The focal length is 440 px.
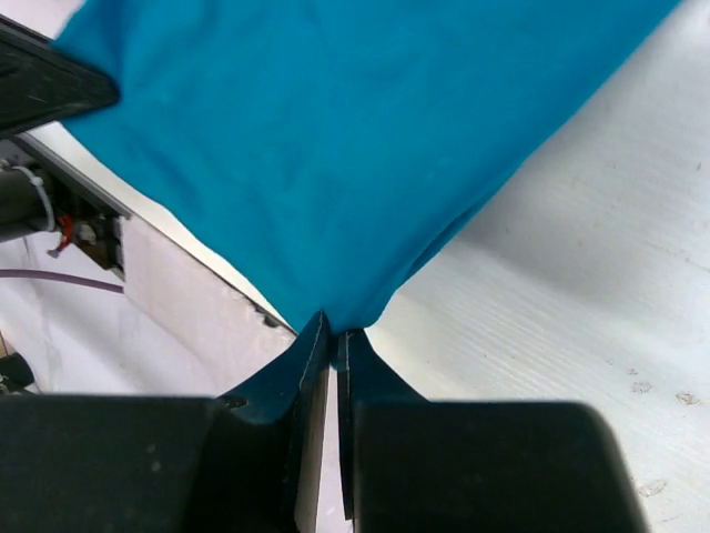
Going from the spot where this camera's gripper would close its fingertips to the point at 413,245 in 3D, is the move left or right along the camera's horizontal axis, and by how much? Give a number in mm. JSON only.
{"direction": "right", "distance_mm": 30}

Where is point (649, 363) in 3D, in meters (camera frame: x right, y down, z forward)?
(0.119, 0.037, 0.174)

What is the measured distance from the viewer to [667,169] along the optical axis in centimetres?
14.7

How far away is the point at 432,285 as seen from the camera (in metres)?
0.22

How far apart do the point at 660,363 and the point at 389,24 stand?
169mm

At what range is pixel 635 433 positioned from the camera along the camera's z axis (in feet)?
0.62

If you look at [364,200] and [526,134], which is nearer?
[526,134]

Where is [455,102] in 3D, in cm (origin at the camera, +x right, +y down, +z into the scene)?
(3.7, -6.3, 16.1)

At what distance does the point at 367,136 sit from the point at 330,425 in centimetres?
15.5

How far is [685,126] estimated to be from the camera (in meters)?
0.14

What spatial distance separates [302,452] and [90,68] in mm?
206

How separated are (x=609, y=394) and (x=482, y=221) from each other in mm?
94

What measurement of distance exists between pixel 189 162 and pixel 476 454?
20.0 cm

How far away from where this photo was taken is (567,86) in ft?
0.47

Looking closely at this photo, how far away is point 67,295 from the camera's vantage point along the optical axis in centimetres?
54.2

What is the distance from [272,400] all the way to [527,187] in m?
0.14

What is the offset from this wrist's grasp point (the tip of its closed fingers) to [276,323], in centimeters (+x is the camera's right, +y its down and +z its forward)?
(-4.9, 1.9, 15.5)

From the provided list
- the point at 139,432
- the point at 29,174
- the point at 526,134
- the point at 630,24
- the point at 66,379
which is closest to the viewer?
the point at 139,432

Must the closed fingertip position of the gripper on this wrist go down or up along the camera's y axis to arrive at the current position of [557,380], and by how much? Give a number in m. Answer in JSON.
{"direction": "down", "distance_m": 0.033}

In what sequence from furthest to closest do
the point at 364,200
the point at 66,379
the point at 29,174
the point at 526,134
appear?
the point at 66,379 > the point at 29,174 > the point at 364,200 > the point at 526,134

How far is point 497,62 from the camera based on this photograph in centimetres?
14.9

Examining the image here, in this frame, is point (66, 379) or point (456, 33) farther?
point (66, 379)

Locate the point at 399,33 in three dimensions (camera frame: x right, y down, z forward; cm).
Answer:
(1.7, -8.9, 16.1)

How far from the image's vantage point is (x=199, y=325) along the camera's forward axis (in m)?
0.36

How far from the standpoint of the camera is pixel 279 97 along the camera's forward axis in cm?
18.8

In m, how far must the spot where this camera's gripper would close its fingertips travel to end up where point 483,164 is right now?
0.08

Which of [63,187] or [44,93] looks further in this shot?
[63,187]
